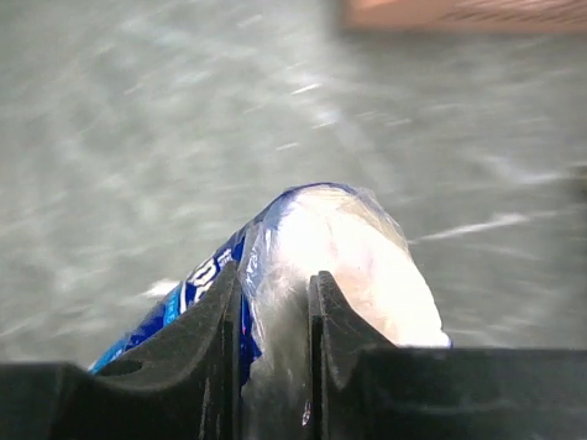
Input: What is the distance between the camera and the point at (236, 229)? Use a full sentence.
Output: From the viewpoint of this photo, the point at (236, 229) is 374 mm away.
Input: For this photo, is the point at (272, 386) or the point at (83, 355) closer to the camera? Use a full sentence.
Output: Between the point at (83, 355) and the point at (272, 386), the nearer to the camera turns out to be the point at (272, 386).
Input: What distance is the point at (282, 29) from the camera at? Use a full sentence.
Output: The range from the camera to the point at (282, 29) is 381 mm.
Input: Which sits in front relative to the camera, the point at (367, 226) or the point at (190, 50)? Use a full sentence.
Output: Of the two, the point at (367, 226) and the point at (190, 50), the one nearest the camera is the point at (367, 226).
Input: What is the depth value of the point at (355, 115)? Use a full sentence.
Output: The distance between the lens and the point at (355, 115) is 397 mm.
Input: Compute the norm of the vector from the point at (355, 115) to the point at (190, 50). Use a full sentence.
Output: distance from the point at (355, 115) to the point at (190, 50) is roughly 138 mm
Input: The point at (367, 226) is how far from the point at (282, 29)? Use a full sentence.
Output: As the crow flies, the point at (282, 29) to the point at (367, 226) is 258 mm.
Input: Calculate the distance from the point at (272, 386) to the point at (83, 355). Use a full sentence.
Output: The direct distance between the point at (272, 386) and the point at (83, 355) works out to 278 mm.
